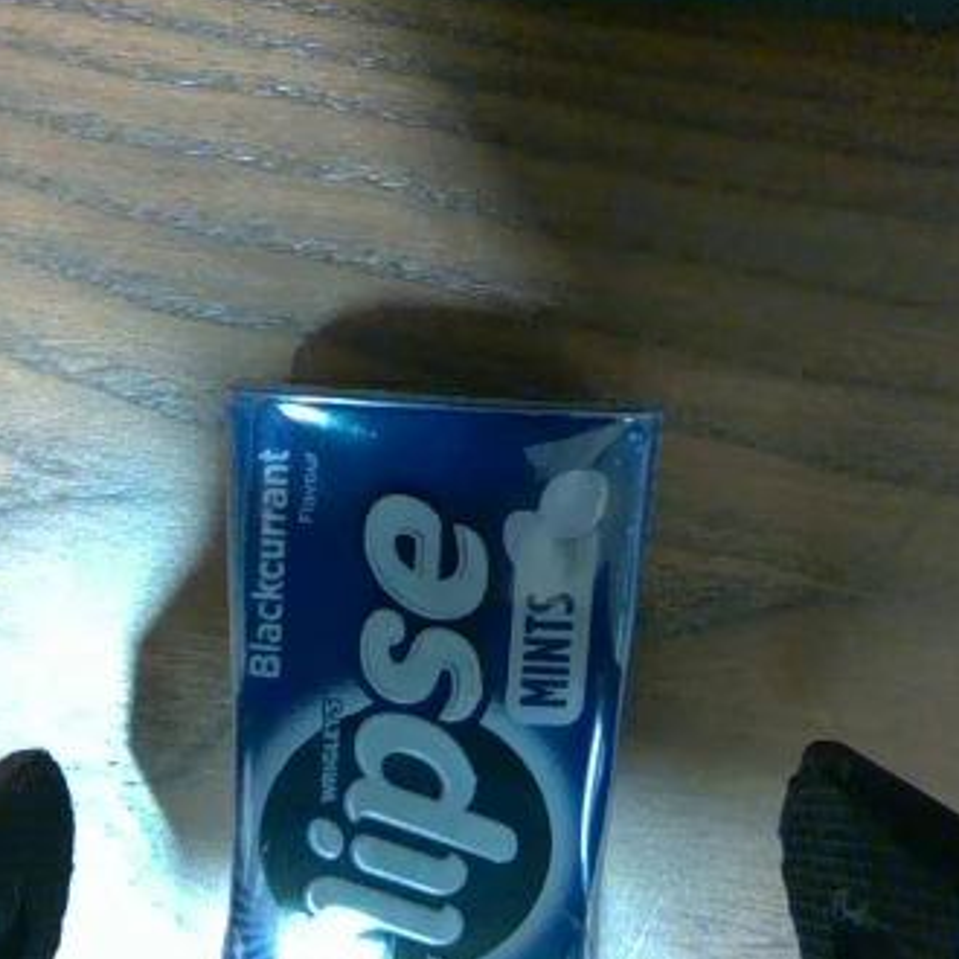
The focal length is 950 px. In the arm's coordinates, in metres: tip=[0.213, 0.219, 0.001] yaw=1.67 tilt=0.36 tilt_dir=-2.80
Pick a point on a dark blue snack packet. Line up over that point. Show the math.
Dark blue snack packet: at (440, 518)
Spot straight below the gripper: (419, 821)
Error right in the picture ≈ 0.003 m
Error up in the picture ≈ 0.032 m
Picture right, in the arm's axes = (cos(yaw), sin(yaw)) = (cos(1.67), sin(1.67)) = (-0.099, 0.995)
Picture up, in the arm's axes = (-sin(yaw), cos(yaw)) = (-0.995, -0.099)
Move = error right · picture right + error up · picture up = 0.003 · (-0.099, 0.995) + 0.032 · (-0.995, -0.099) = (-0.032, 0.000) m
Goal = tip + move = (0.213, 0.219) + (-0.032, 0.000) = (0.181, 0.219) m
Distance to move = √((-0.032)² + 0.000²) = 0.032 m
Already lined up (within 0.02 m)? 0.032 ≥ 0.02, so no
